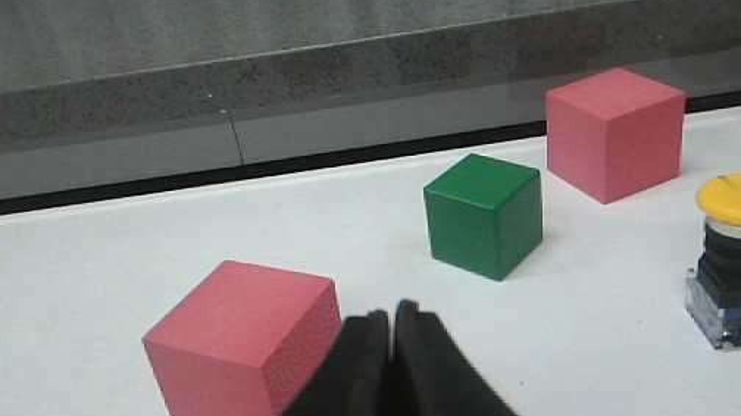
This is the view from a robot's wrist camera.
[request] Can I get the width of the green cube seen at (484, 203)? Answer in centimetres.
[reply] 6 cm
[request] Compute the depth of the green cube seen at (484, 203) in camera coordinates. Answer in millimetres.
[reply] 381 mm
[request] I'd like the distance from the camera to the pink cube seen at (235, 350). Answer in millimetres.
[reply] 293 mm
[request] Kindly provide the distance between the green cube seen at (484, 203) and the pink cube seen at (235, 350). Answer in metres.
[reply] 0.15 m
